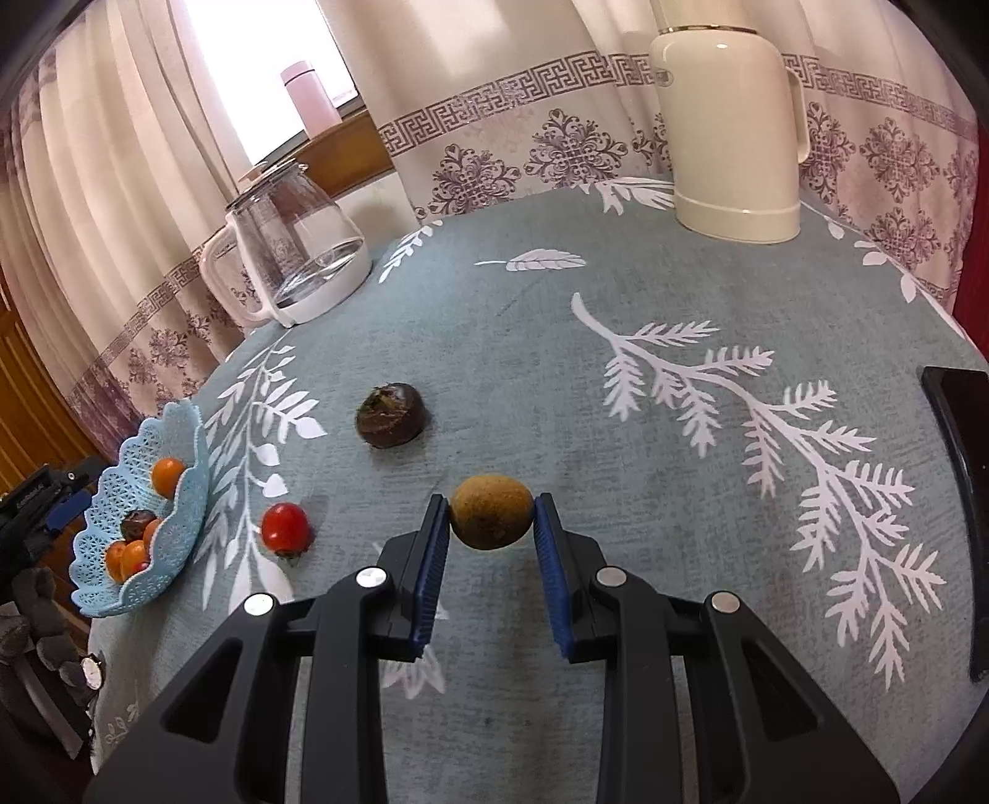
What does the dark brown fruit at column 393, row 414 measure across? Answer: Probably around 4.1 cm.
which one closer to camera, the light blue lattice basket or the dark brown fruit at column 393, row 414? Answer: The dark brown fruit is closer to the camera.
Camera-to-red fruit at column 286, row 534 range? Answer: Looks like 16.7 cm.
